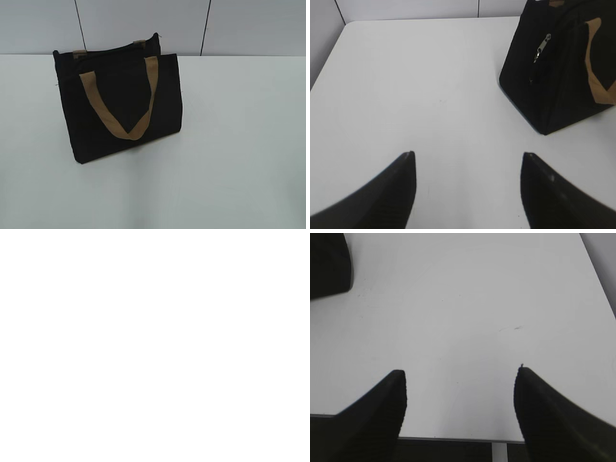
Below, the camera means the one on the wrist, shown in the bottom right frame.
> right of the claw: the bag located at [327, 264]? Reply YES or NO.
NO
> Give the along-axis distance from the fingertip plane to the bag located at [327, 264]. In centimeters, please.
~32.3 centimeters
> Does the robot need to move its hand up or down, as its camera sees things, to point at the bag located at [327, 264]?
up
